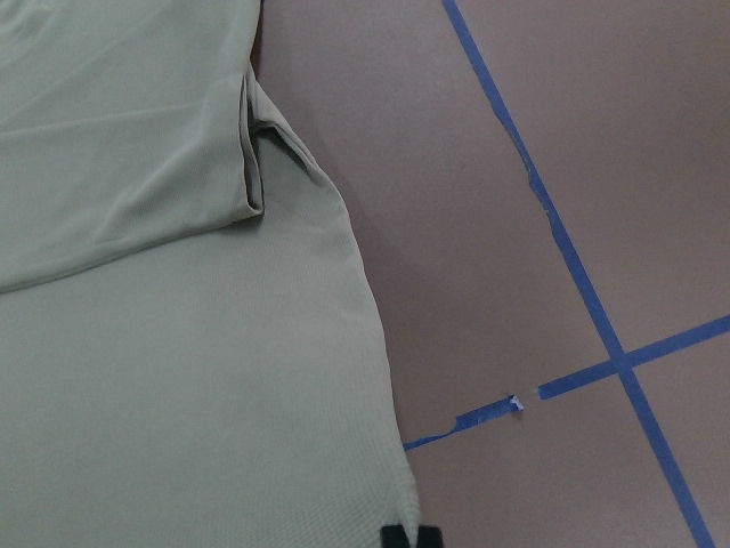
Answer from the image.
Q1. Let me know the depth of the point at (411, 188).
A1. approx. 40.4 centimetres

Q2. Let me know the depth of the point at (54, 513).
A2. approx. 37.4 centimetres

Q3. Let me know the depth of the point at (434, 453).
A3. approx. 35.8 centimetres

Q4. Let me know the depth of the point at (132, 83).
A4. approx. 45.9 centimetres

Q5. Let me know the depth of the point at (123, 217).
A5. approx. 42.3 centimetres

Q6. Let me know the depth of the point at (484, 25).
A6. approx. 42.4 centimetres

